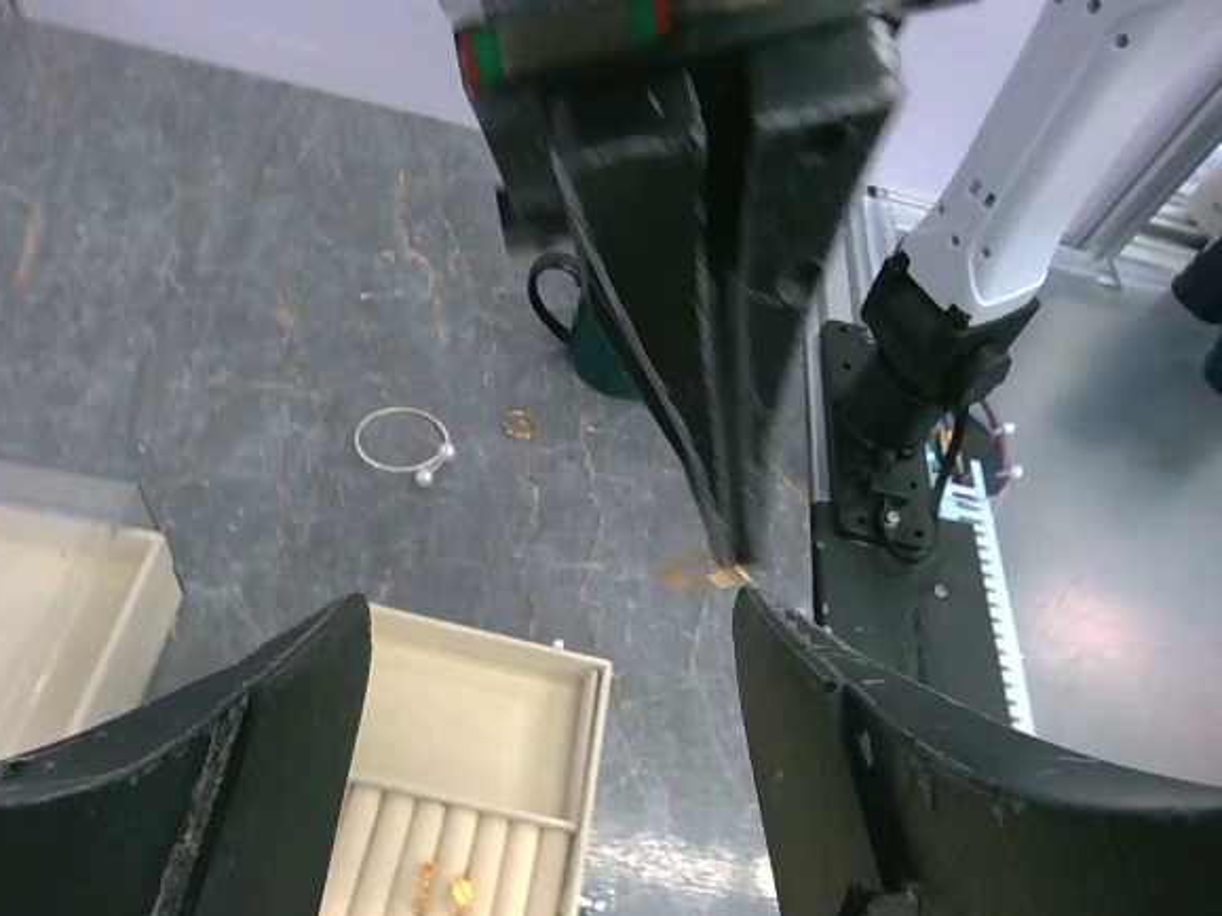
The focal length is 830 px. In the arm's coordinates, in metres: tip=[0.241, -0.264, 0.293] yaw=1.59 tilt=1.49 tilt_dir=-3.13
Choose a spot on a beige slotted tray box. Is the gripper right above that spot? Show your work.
Beige slotted tray box: pixel (473, 771)
Going straight down, the gripper lands at: (479, 894)
Gap right in the picture ≈ -0.006 m
Gap up in the picture ≈ 0.058 m
Picture right, in the arm's axes = (cos(yaw), sin(yaw)) = (cos(1.59), sin(1.59)) = (-0.019, 1.000)
Picture up, in the arm's axes = (-sin(yaw), cos(yaw)) = (-1.000, -0.019)
Move = gap right · picture right + gap up · picture up = -0.006 · (-0.019, 1.000) + 0.058 · (-1.000, -0.019) = (-0.058, -0.007) m
Target = tip + move = (0.241, -0.264) + (-0.058, -0.007) = (0.183, -0.271) m
Length of the move = √((-0.058)² + (-0.007)²) = 0.058 m
Lined up (within 0.02 m)? 0.058 ≥ 0.02, so no
